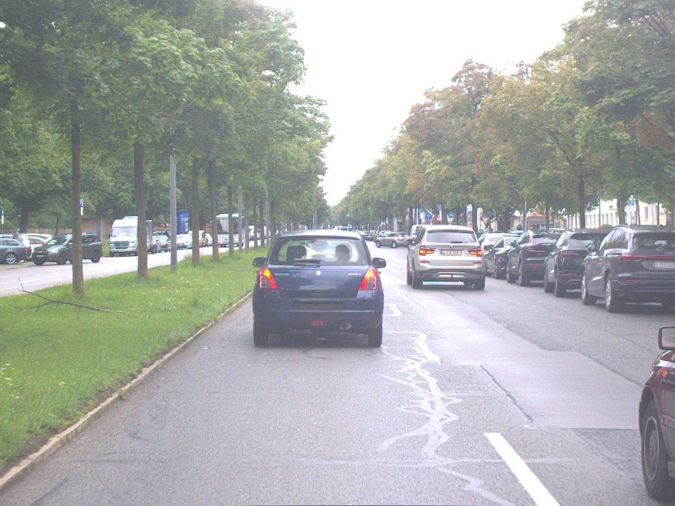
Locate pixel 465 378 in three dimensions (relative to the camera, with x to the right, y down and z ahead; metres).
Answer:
(1.32, 1.28, 14.87)

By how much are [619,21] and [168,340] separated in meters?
13.7

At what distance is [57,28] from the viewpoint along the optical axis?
20269mm

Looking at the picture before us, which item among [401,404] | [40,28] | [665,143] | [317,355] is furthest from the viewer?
[665,143]

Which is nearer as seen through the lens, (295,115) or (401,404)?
(401,404)

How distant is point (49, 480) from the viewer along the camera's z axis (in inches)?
344

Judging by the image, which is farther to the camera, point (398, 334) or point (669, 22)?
point (669, 22)

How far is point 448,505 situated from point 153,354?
7729 mm

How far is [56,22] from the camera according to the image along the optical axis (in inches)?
782

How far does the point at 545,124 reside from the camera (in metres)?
45.0

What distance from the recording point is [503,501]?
8212 mm

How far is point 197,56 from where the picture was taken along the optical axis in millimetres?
24596

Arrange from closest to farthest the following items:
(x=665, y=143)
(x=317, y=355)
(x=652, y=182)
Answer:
(x=317, y=355) < (x=665, y=143) < (x=652, y=182)

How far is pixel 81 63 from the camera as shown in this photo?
19476 millimetres

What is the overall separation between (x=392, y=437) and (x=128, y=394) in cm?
286

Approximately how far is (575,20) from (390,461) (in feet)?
81.8

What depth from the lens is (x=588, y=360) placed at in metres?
17.3

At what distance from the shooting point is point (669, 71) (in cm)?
2526

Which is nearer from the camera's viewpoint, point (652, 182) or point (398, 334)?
point (398, 334)

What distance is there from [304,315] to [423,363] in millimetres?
1730

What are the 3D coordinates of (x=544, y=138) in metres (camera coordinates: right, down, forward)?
(6.77, -3.73, 47.12)

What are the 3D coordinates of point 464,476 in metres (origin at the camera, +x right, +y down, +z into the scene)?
(0.80, 1.40, 9.08)

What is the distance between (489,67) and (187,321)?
49016 mm
